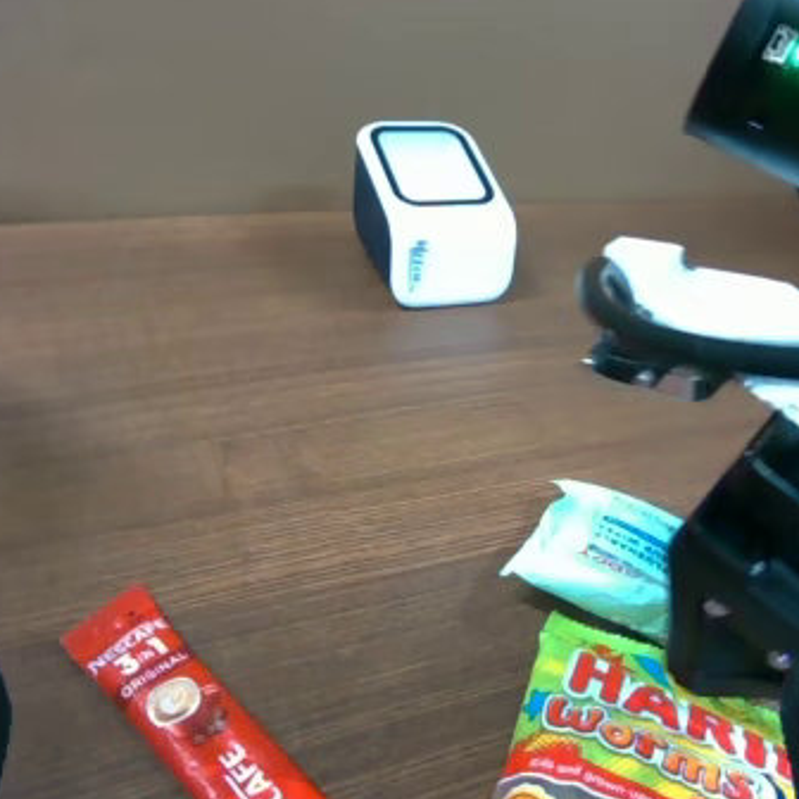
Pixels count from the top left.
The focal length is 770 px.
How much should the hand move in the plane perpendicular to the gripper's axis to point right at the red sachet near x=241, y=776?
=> Left by 50 mm / down by 136 mm.
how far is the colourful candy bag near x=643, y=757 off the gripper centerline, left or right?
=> Right by 75 mm.
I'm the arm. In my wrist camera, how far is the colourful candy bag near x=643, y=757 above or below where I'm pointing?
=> Down by 130 mm.
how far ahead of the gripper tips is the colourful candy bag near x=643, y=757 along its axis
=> 97 mm.
